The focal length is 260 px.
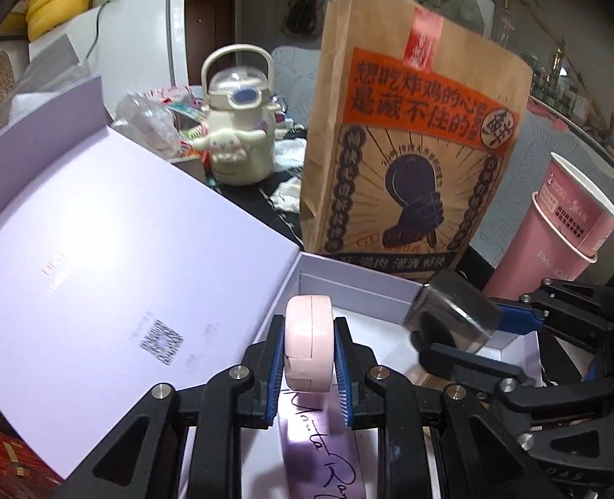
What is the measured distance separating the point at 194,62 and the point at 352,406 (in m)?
3.685

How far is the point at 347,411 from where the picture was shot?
0.066 meters

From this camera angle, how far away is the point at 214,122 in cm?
27.1

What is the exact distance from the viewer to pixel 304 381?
99mm

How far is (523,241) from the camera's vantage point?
15.7 centimetres

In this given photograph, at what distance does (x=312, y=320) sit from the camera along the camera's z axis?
102 mm

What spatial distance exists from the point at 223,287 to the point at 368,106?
0.133 m

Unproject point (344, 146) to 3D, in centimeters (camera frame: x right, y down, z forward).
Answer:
(2.2, -6.0, 13.9)

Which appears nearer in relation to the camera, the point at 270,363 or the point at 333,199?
the point at 270,363

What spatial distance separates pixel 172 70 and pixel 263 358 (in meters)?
0.827

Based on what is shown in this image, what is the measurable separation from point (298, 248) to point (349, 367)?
0.119 metres

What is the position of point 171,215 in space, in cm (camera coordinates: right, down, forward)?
(-9.0, -2.3, 15.2)

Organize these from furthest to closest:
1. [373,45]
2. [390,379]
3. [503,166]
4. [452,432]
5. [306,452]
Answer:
[503,166], [306,452], [373,45], [390,379], [452,432]

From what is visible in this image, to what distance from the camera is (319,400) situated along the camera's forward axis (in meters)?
0.149

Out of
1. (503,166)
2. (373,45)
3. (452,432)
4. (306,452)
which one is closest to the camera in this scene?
(452,432)

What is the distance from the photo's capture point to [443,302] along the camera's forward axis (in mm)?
102

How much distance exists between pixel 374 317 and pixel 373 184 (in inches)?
4.56

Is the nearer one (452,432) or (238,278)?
(452,432)

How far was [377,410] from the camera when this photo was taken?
0.203ft

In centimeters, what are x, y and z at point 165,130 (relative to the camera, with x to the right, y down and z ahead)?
(-15.9, -13.6, 23.6)

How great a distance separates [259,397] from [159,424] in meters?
0.032

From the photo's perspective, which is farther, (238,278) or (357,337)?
(357,337)

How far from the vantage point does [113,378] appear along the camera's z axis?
89 mm
